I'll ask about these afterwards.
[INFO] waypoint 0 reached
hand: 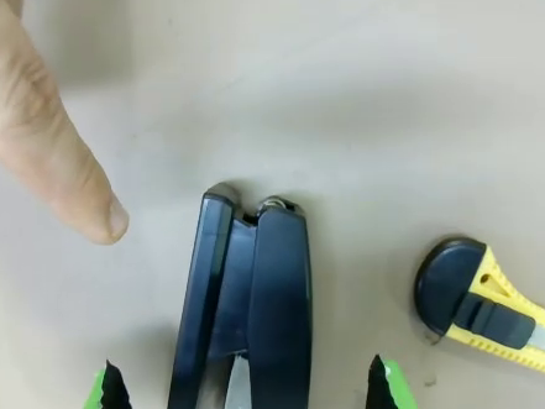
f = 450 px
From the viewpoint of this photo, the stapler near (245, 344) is 15 cm away.
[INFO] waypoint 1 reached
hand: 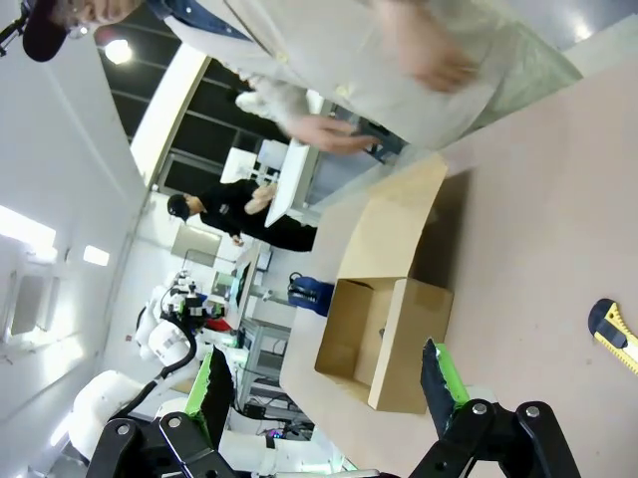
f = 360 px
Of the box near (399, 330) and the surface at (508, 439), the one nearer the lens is the surface at (508, 439).
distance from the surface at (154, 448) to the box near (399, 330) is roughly 40 cm
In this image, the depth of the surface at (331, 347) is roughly 67 cm.
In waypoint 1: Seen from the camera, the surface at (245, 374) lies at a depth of 227 cm.
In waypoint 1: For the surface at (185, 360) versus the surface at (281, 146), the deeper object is the surface at (281, 146).
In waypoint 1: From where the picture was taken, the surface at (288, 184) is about 200 cm away.
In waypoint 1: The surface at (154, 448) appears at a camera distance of 9 cm.
